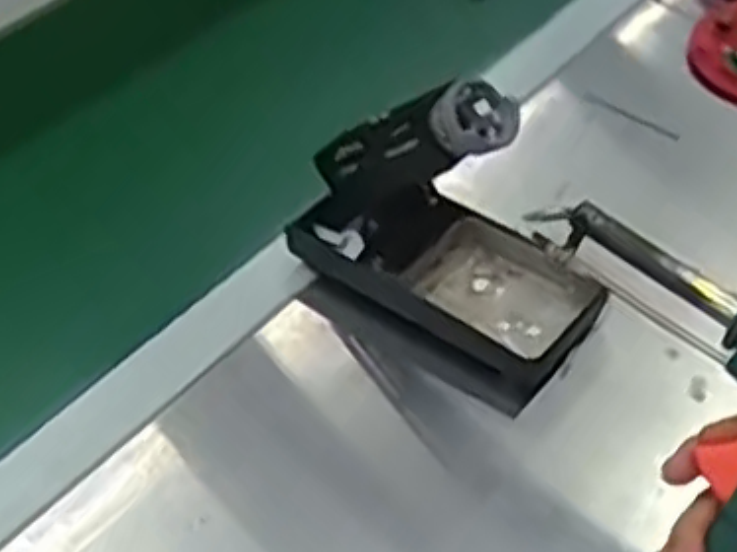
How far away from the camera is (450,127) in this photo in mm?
527

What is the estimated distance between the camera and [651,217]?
75.3 cm

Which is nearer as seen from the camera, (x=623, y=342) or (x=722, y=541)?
(x=722, y=541)

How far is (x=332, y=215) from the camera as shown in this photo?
62.6cm

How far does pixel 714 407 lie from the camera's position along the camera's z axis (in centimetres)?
55.4

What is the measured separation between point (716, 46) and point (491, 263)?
0.287 metres

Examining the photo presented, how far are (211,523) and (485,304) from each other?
19.1 centimetres

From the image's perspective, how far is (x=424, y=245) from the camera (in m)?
0.618

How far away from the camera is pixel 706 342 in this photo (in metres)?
0.458

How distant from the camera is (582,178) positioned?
0.779m

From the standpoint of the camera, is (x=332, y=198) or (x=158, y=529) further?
(x=332, y=198)

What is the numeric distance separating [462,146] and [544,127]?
0.822 ft

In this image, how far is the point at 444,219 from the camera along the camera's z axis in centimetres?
62.4

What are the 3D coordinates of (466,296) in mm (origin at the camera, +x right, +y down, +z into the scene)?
(54, 12, 601)

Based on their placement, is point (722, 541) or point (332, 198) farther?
point (332, 198)

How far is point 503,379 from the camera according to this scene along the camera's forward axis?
1.843ft

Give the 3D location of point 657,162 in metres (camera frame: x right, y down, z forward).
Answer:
(0.195, -0.076, 0.743)

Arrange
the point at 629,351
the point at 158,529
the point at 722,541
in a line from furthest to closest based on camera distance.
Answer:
the point at 629,351 > the point at 158,529 > the point at 722,541

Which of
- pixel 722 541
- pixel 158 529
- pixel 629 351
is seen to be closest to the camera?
pixel 722 541

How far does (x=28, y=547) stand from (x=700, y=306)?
319 millimetres

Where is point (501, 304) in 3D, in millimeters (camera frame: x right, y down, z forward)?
(72, 16, 593)

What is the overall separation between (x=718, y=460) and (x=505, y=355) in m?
0.142

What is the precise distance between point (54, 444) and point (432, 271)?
22.3cm
